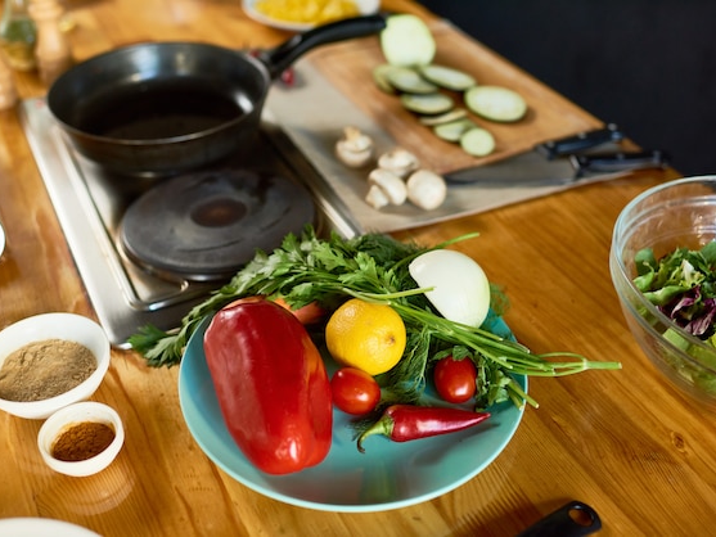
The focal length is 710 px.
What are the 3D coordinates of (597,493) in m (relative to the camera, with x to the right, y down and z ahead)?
(0.25, 0.24, 0.74)

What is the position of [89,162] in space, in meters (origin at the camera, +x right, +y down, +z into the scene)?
(-0.47, -0.18, 1.24)

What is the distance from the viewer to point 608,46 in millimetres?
2398

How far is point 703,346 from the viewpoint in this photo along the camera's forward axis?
0.73 m

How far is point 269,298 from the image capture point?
0.82m

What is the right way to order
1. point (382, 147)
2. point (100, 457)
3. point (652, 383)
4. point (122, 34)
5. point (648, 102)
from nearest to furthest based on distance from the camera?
1. point (100, 457)
2. point (652, 383)
3. point (382, 147)
4. point (122, 34)
5. point (648, 102)

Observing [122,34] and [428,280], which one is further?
[122,34]

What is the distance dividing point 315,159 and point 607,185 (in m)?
0.51

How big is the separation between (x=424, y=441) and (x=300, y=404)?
15cm

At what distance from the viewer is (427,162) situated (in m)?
1.26

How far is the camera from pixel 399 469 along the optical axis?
0.72m

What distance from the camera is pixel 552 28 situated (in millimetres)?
2605

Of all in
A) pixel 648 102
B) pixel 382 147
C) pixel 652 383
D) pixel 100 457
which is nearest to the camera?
pixel 100 457

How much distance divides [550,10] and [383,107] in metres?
1.48

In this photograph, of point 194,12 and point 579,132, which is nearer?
point 579,132

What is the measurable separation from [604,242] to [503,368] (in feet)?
1.32

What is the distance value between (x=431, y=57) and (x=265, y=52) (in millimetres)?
362

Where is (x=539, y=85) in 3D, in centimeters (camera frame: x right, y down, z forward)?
(38, -38, 148)

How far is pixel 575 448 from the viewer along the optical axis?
0.79 metres

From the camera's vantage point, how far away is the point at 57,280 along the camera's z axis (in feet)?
3.29

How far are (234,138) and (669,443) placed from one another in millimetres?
770

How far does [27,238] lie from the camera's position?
1.08 m

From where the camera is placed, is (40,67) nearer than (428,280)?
No
